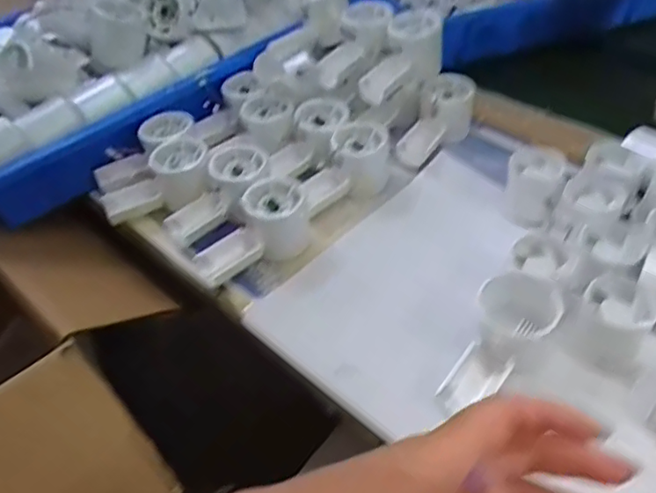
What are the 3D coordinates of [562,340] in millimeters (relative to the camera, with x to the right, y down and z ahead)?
(183, 73, 450)

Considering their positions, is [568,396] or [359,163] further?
[359,163]

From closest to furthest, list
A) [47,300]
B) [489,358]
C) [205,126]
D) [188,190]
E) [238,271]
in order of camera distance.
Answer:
[489,358] < [238,271] < [188,190] < [205,126] < [47,300]

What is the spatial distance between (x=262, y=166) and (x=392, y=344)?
21.7 centimetres

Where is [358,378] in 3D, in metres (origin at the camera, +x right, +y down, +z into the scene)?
(0.030, 0.128, 0.560)

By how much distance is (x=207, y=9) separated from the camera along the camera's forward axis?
68.9 cm

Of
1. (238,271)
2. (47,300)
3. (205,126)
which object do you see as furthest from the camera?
(47,300)

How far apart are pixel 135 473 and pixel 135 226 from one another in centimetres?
25.3

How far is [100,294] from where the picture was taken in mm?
754

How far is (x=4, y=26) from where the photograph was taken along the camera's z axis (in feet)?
2.239

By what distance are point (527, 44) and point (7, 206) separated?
0.703 m

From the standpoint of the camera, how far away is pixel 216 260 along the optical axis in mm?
523

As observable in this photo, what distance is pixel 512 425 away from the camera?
25.6 cm

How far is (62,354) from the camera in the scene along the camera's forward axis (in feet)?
1.530

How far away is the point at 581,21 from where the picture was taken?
2.721 ft

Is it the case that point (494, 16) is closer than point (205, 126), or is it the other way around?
point (205, 126)

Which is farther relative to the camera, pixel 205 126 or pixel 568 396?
pixel 205 126

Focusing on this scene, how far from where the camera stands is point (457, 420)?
0.260 metres

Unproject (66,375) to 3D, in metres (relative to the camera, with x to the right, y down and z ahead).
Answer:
(-0.219, 0.108, 0.480)

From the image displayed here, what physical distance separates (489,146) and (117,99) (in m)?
0.418

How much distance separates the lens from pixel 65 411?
0.502m

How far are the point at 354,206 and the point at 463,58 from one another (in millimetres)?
328

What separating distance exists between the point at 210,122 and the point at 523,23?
0.464m
